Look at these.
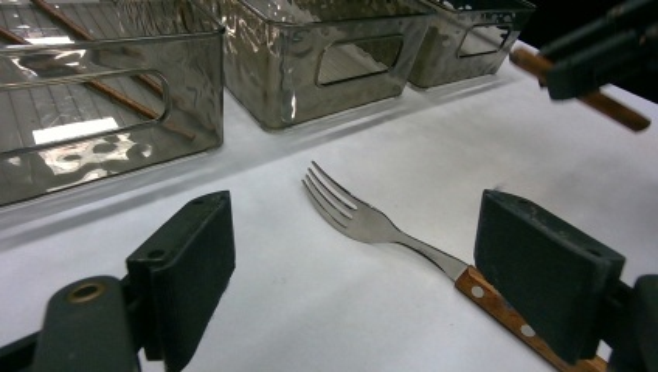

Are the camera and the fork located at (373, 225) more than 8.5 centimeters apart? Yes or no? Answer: Yes.
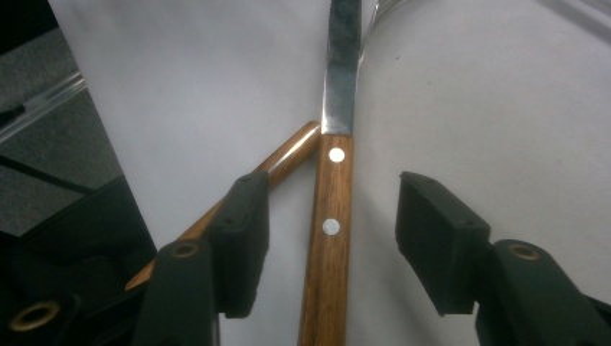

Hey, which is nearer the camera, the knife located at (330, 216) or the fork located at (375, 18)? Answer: knife
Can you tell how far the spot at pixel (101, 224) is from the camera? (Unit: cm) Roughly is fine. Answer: 29
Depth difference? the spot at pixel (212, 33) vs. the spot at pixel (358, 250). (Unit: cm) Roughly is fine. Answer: 5
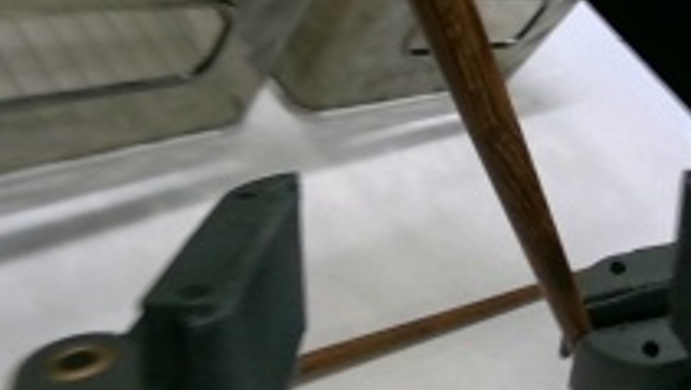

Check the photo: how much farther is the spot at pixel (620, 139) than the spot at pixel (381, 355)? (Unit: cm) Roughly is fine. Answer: 17
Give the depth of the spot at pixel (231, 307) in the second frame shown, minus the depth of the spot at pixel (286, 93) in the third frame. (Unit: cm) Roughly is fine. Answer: -20
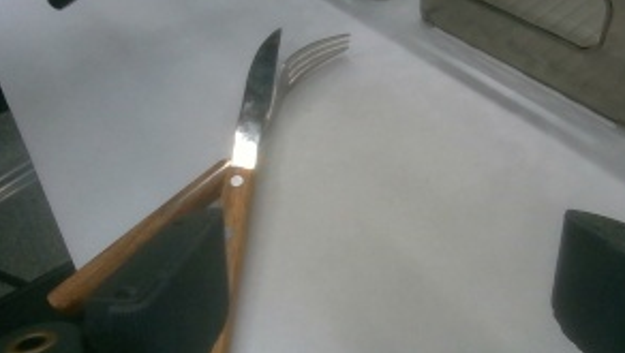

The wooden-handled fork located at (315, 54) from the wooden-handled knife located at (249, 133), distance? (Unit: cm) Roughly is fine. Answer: 7
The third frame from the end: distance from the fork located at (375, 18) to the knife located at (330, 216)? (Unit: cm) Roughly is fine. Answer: 11
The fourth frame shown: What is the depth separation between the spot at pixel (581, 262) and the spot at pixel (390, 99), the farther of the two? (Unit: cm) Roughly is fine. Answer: 17
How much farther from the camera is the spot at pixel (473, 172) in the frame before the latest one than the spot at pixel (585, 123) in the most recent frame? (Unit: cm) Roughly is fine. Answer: 9
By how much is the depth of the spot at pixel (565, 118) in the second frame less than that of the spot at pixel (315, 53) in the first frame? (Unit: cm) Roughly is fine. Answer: 8
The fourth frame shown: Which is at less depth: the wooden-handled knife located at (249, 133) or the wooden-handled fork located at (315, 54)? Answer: wooden-handled knife
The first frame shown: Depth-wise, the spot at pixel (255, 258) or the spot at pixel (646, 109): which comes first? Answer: spot at pixel (255, 258)
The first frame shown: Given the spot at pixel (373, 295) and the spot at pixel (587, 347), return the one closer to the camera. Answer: spot at pixel (587, 347)
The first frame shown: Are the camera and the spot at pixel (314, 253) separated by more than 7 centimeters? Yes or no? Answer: Yes.
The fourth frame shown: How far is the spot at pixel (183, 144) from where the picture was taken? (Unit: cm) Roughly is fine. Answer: 27
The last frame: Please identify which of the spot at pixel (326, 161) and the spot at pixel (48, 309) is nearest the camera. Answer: spot at pixel (326, 161)
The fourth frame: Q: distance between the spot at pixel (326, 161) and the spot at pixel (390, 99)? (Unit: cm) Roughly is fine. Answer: 5
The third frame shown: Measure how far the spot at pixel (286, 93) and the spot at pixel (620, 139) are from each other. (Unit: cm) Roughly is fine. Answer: 21
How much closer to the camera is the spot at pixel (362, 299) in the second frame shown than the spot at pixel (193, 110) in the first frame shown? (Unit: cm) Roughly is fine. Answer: 7
